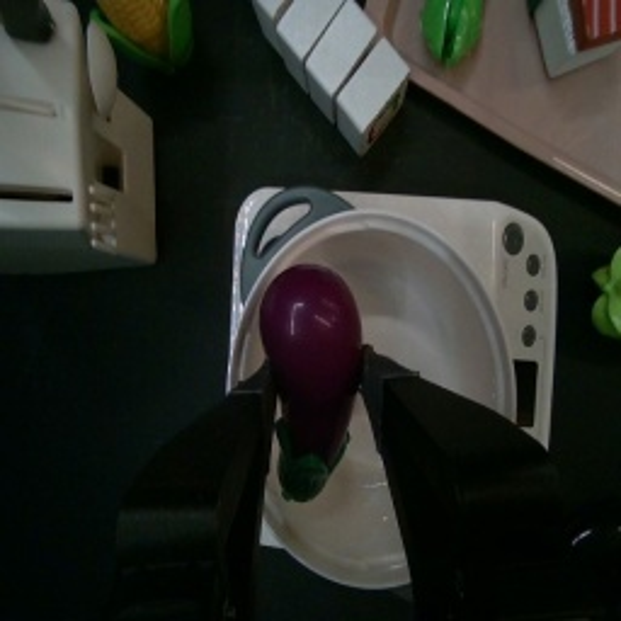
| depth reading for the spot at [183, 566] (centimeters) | 6.9 |
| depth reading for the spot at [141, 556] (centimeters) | 6.9 |
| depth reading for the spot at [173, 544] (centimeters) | 6.9 |
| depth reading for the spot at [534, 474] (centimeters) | 7.3 |
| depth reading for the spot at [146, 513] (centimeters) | 7.0 |
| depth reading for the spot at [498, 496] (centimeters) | 7.1 |
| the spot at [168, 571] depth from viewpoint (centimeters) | 6.9 |
